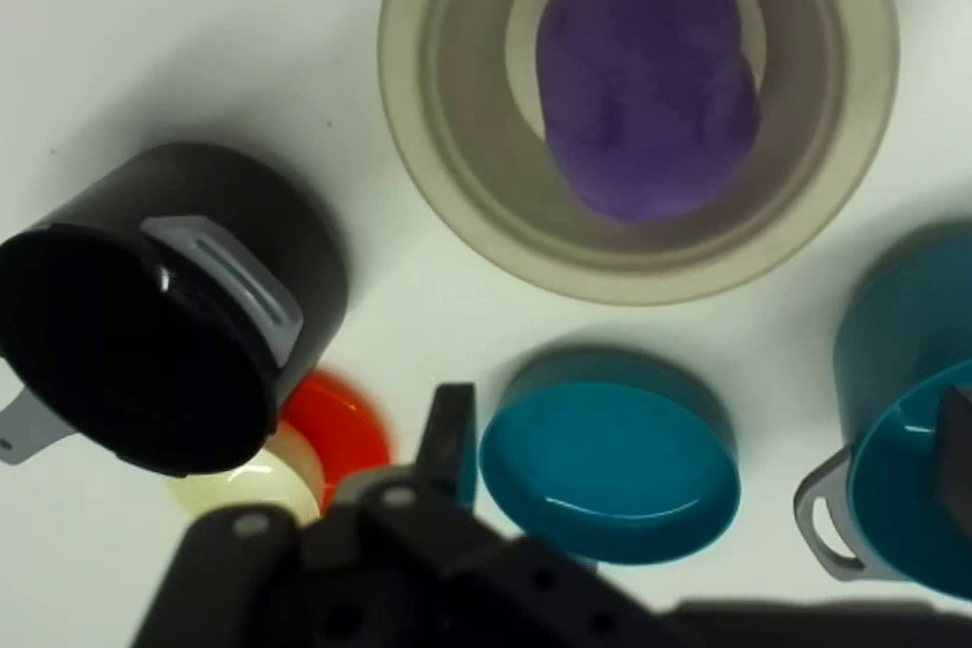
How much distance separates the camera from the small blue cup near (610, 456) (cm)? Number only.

40.4

